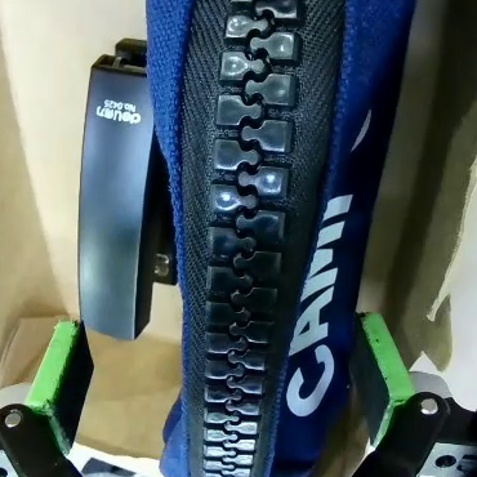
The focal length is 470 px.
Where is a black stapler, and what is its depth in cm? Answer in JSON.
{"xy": [114, 215], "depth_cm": 17.1}
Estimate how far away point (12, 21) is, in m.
0.182
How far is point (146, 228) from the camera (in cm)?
17.3
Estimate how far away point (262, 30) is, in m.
0.074
